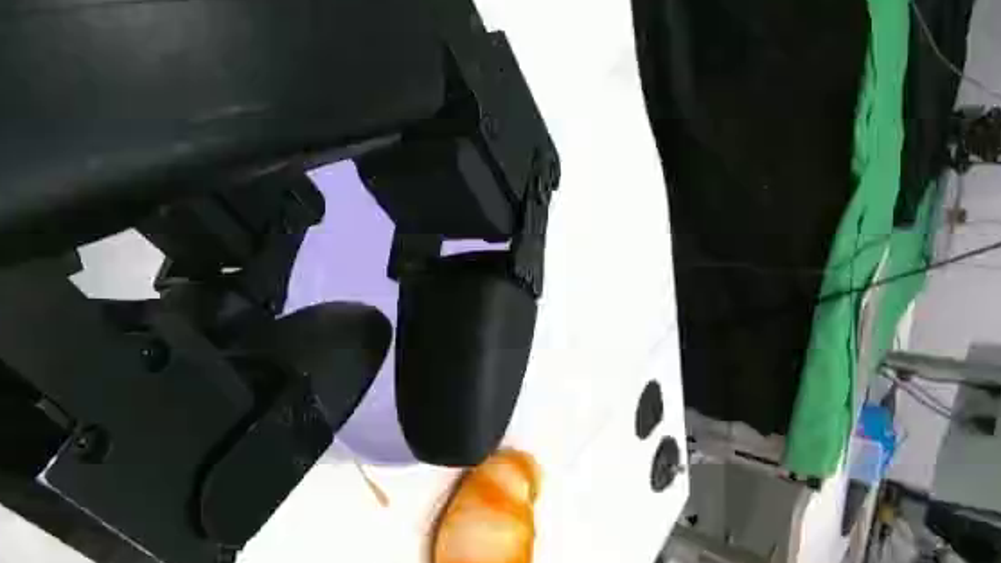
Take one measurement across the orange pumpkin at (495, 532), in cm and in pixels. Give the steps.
True span ≈ 6.2 cm
Edge pixels: (433, 527), (533, 536)
Span in pixels = √((533 − 433)² + (536 − 527)²) = 100 px
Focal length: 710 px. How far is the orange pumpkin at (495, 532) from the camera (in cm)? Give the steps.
Depth = focal length × true span / span in pixels = 710 × 6.2 / 100 = 44.0 cm
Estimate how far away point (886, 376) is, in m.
1.48
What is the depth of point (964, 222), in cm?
159.1
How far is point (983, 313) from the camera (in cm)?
173.6
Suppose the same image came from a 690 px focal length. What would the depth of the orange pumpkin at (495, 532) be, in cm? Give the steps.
Depth = focal length × true span / span in pixels = 690 × 6.2 / 100 = 42.8 cm
